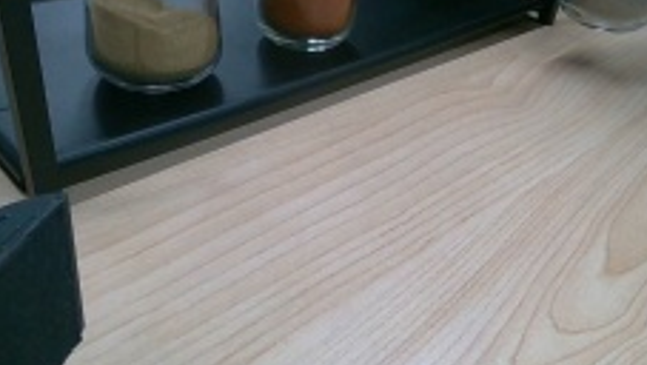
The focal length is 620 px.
camera range to the spot at pixel (428, 300): 22.3 centimetres
Euclidean distance the spot at pixel (235, 340) to the spot at pixel (169, 249): 5.1 centimetres
the spot at pixel (235, 340) z-depth: 19.9 centimetres
the spot at pixel (363, 101) camera distance: 35.0 centimetres
the spot at pixel (292, 263) range from camera: 23.2 centimetres
measured depth of the spot at pixel (169, 249): 23.2 centimetres
d(the spot at pixel (403, 280), the spot at pixel (428, 300)): 1.2 centimetres
